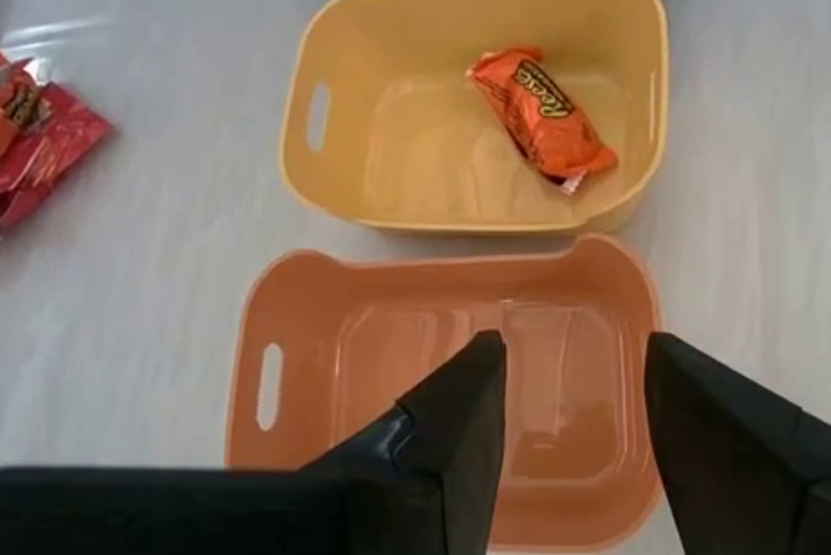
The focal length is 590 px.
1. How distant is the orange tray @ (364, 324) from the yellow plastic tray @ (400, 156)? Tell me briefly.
distance from the yellow plastic tray @ (400, 156) to the orange tray @ (364, 324) is roughly 85 mm
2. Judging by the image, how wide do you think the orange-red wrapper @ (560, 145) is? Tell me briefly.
The real-world width of the orange-red wrapper @ (560, 145) is close to 30 mm.
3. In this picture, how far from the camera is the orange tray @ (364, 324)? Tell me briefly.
In this image, the depth of the orange tray @ (364, 324) is roughly 268 mm.
